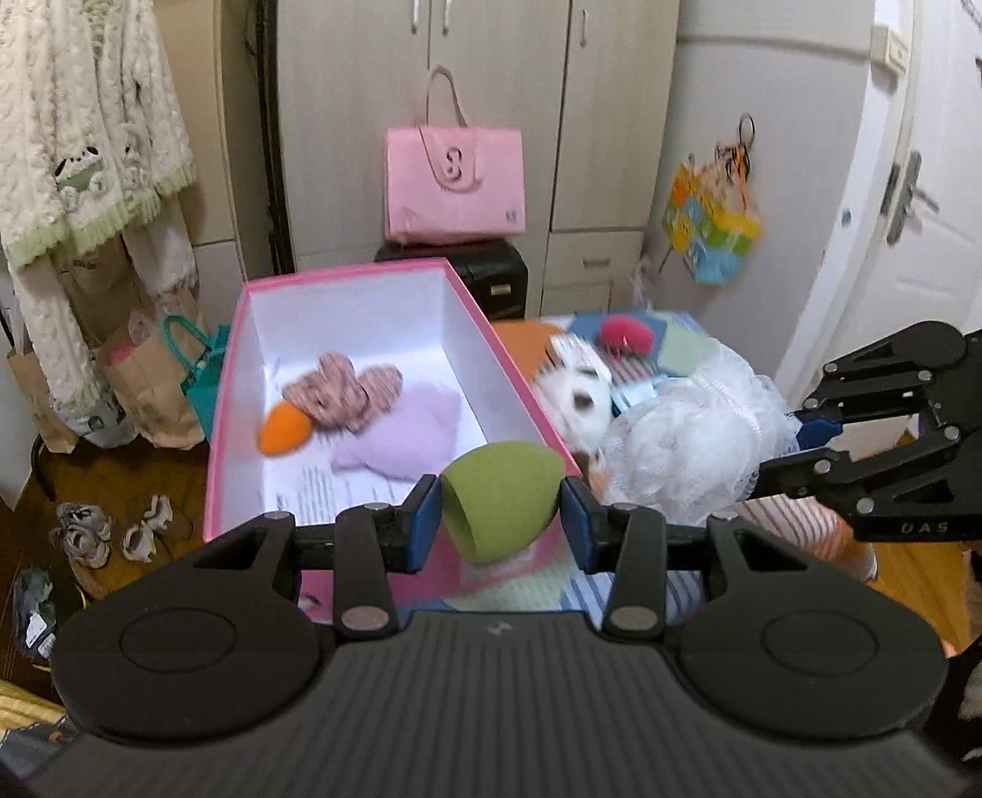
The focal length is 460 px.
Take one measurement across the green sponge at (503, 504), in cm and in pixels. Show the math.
Actual span ≈ 4.2 cm
Endpoints: (501, 442), (506, 560)
Span in pixels = √((506 - 501)² + (560 - 442)²) = 118 px
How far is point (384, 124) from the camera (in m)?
0.93
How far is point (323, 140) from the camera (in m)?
0.90
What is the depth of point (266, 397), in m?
0.41
